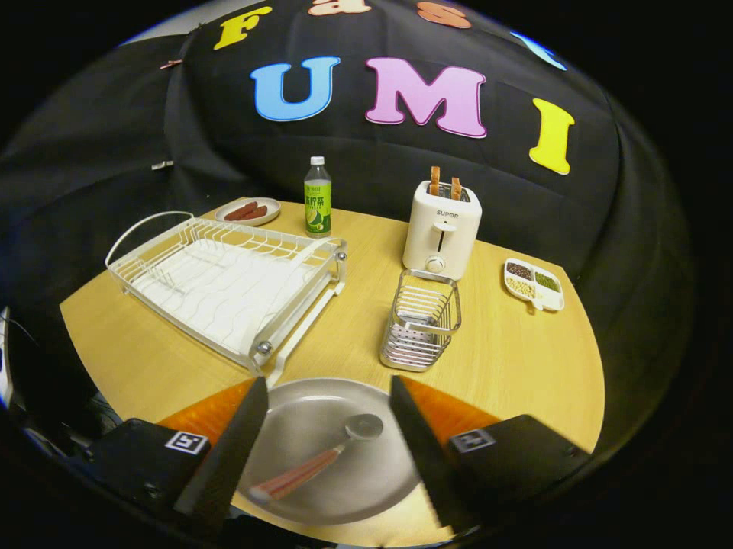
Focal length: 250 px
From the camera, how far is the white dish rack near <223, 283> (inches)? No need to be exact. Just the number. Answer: 15
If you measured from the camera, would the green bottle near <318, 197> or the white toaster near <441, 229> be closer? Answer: white toaster
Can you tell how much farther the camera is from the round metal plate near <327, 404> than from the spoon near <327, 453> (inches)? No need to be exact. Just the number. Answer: 2
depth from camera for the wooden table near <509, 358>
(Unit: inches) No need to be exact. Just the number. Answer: 12
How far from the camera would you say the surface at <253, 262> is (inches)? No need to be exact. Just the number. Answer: 17
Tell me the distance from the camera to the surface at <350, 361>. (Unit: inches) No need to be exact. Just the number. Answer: 11
